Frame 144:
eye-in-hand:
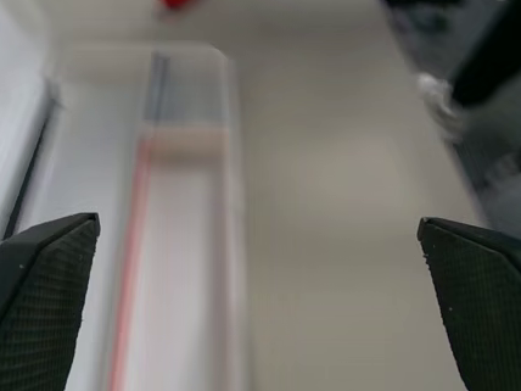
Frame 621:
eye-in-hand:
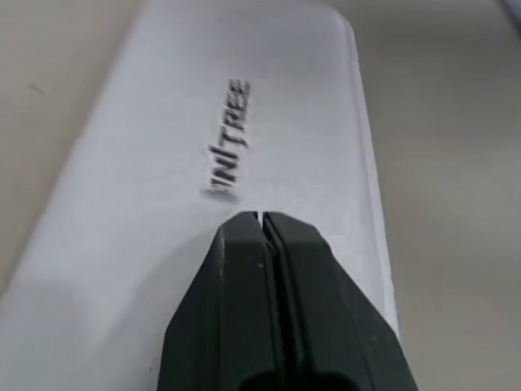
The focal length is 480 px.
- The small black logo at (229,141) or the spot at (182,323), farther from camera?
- the small black logo at (229,141)
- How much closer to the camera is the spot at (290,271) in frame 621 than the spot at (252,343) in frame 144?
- 9.0 cm
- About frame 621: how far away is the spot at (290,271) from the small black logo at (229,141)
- 5.9 cm
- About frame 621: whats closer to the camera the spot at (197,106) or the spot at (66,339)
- the spot at (66,339)
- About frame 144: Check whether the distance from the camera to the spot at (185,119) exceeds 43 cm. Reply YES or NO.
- NO
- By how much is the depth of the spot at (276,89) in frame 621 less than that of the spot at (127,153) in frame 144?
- 7.1 cm
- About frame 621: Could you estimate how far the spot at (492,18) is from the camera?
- 27.4 cm
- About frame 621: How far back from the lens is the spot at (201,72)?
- 14.1 cm
